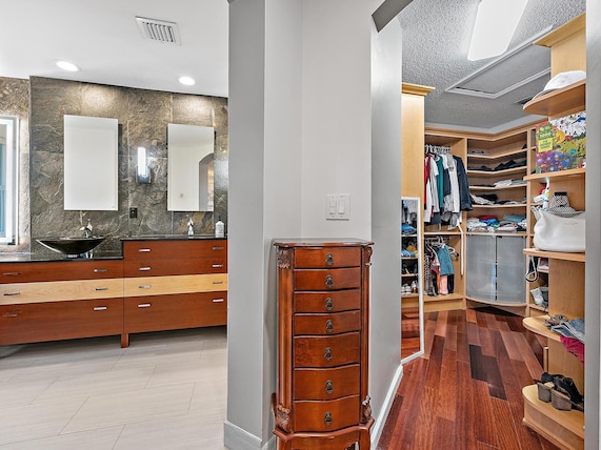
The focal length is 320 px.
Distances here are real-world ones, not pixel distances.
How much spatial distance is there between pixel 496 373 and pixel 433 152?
270 centimetres

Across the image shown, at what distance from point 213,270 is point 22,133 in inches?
95.3

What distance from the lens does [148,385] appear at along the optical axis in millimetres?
2293

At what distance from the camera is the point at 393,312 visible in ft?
7.15

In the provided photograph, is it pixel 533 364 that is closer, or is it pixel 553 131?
pixel 553 131

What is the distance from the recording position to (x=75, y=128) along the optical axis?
10.9ft

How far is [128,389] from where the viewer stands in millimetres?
2234

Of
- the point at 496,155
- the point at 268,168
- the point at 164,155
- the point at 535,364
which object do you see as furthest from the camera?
the point at 496,155

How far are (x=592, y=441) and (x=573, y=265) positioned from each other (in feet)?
3.28

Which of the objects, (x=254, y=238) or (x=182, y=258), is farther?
(x=182, y=258)

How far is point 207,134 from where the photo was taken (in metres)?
3.72

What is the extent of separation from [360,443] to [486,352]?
2.04m

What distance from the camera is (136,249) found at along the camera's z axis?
9.78 feet

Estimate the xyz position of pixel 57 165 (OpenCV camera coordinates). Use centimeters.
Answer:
(-249, -61, 330)

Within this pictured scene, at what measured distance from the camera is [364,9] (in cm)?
160

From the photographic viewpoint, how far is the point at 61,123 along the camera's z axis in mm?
3300

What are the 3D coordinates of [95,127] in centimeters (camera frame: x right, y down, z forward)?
(-214, -102, 337)

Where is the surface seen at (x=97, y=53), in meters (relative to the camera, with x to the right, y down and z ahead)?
(-1.77, -1.50, 2.81)

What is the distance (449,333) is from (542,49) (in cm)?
266

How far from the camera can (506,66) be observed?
2862 millimetres

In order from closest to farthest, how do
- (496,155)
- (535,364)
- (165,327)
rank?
(535,364)
(165,327)
(496,155)

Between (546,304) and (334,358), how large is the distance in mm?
3316

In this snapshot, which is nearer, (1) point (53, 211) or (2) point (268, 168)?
(2) point (268, 168)
